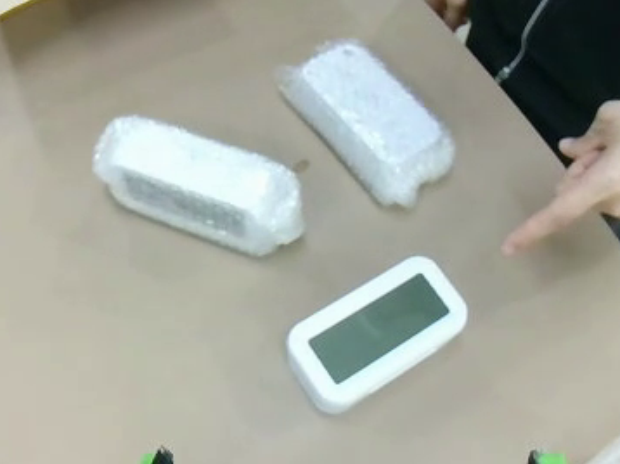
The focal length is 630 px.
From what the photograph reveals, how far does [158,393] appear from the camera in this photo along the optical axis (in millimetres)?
471

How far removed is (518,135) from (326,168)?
0.20 m

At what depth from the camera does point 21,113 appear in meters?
0.59

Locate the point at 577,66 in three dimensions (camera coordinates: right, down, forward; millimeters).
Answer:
(281, -179, 608)

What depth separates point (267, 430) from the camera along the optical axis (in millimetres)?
464

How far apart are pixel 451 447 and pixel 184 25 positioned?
50.3 cm

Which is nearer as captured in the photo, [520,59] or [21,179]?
[21,179]

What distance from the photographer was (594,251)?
55.8 centimetres

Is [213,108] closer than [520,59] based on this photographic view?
Yes

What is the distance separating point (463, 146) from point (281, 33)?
228mm

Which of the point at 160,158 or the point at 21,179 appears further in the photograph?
the point at 21,179

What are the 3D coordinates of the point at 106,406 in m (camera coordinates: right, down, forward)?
(-0.161, 0.135, 0.463)

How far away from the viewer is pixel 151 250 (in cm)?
52.8

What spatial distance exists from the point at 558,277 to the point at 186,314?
0.33 metres

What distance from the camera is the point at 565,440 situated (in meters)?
0.47

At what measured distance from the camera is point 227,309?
507mm

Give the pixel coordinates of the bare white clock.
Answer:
(378, 333)

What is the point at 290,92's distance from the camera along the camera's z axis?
0.59 meters
